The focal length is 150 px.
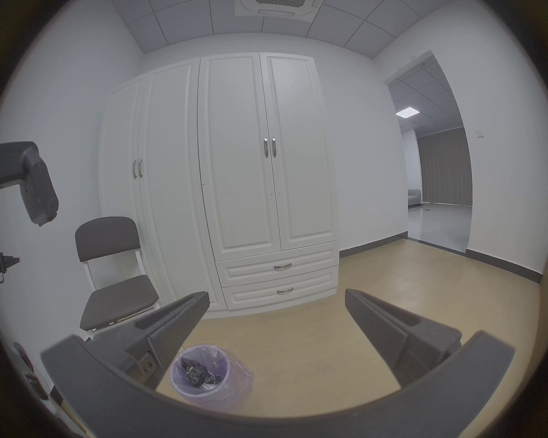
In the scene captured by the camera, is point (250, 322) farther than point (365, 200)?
No

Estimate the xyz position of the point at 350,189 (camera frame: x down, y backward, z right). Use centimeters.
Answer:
(-33.4, -152.5, 85.7)

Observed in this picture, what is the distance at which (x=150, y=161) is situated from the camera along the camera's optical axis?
0.666 meters

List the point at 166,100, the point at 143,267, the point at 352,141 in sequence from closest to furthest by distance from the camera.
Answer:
the point at 166,100
the point at 143,267
the point at 352,141

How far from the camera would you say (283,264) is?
88.8 centimetres

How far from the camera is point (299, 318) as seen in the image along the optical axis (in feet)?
2.759

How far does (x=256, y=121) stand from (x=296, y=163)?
337mm

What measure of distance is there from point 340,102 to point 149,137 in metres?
1.885

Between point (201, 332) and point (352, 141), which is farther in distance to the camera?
point (352, 141)

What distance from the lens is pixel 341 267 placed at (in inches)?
55.16

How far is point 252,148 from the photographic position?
0.768 metres

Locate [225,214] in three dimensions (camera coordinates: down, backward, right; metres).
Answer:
(-0.028, -0.793, -0.264)

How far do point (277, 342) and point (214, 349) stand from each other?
1.284ft

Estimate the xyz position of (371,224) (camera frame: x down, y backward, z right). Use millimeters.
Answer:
(70, -1645, 1216)

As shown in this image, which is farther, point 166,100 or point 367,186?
point 367,186

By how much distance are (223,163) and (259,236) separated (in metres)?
0.450

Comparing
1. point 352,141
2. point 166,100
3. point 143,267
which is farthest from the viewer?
point 352,141

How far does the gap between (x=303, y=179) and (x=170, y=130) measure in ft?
2.738

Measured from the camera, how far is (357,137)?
4.775 feet

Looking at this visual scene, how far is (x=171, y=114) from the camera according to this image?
0.646 m

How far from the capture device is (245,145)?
0.758 m

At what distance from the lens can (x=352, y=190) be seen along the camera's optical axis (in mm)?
1532

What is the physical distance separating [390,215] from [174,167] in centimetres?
235.6
